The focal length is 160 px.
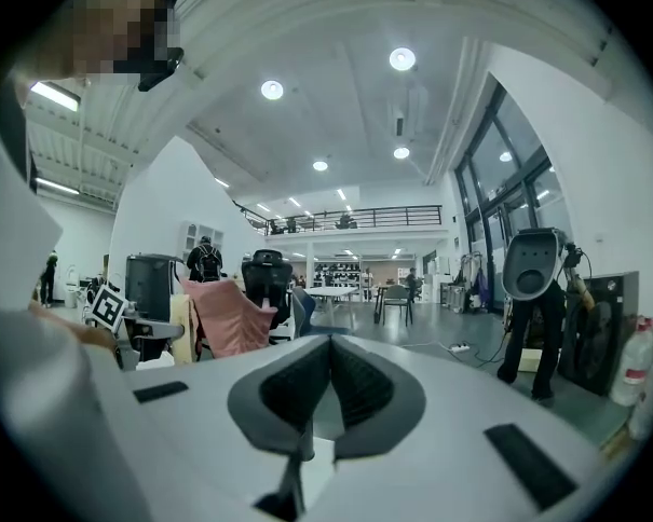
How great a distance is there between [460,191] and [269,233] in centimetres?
777.9

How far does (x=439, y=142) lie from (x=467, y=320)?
4.617 meters

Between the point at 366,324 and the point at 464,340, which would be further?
the point at 366,324

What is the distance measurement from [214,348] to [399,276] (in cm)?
702.2

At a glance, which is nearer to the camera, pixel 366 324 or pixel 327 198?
pixel 366 324

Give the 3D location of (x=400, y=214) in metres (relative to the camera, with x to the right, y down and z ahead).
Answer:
(2.776, -1.750, 5.609)

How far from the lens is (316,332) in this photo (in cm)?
132.5

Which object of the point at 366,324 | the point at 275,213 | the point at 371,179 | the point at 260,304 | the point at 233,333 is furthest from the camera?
the point at 275,213

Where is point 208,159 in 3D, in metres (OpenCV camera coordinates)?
(-4.948, -4.226, 5.277)

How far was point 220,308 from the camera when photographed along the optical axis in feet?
3.161

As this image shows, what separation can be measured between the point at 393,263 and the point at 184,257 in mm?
7107

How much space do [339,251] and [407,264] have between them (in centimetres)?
304.9

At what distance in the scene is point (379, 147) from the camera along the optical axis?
4888 millimetres

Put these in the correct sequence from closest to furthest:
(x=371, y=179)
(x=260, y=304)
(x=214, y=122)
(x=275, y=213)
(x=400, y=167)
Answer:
(x=260, y=304)
(x=214, y=122)
(x=400, y=167)
(x=371, y=179)
(x=275, y=213)

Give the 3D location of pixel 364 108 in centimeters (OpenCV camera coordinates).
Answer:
(105.5, -436.5, 353.5)

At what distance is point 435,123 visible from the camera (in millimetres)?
3276

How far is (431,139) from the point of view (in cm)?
387.0

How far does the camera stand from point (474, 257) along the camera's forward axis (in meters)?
3.134

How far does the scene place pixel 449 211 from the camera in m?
4.454

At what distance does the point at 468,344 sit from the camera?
155.2cm

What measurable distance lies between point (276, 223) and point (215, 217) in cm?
438.2

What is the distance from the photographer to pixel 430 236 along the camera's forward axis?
504.0 centimetres
